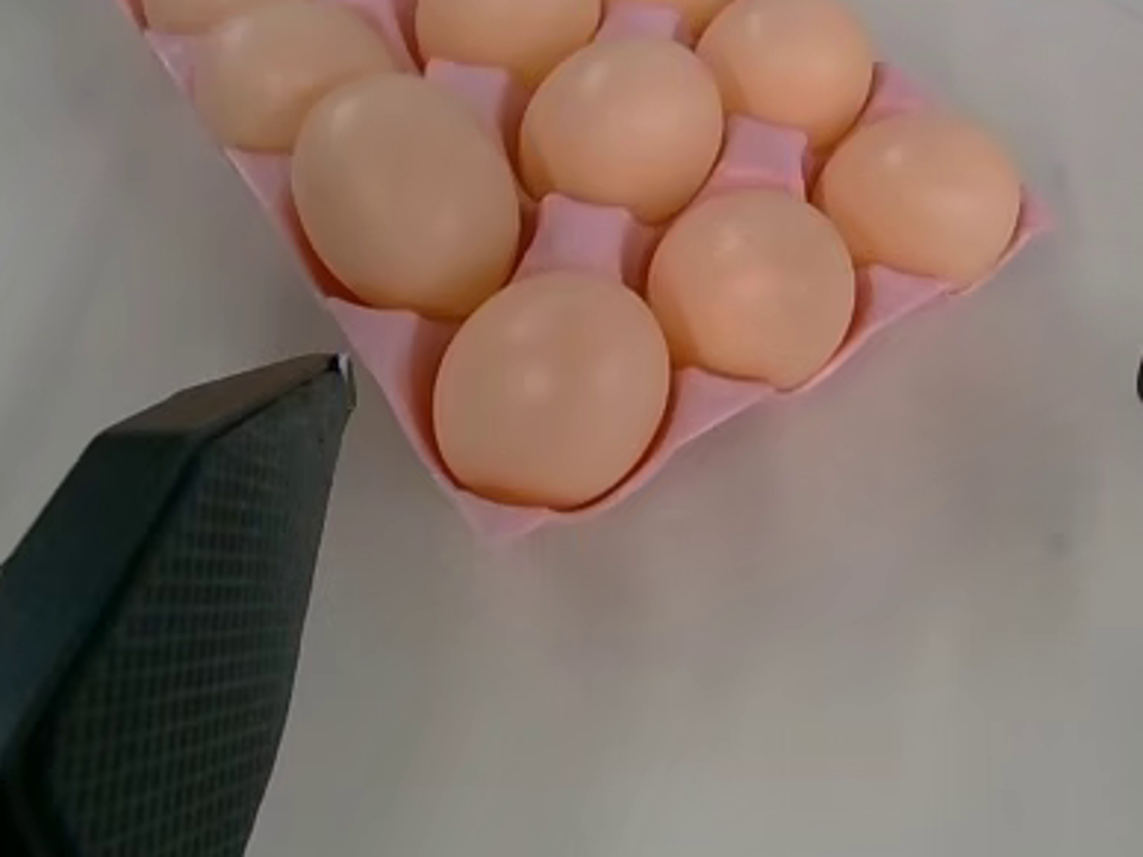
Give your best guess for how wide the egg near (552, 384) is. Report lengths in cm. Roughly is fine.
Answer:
4
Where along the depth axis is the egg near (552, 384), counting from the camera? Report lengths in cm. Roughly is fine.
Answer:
20
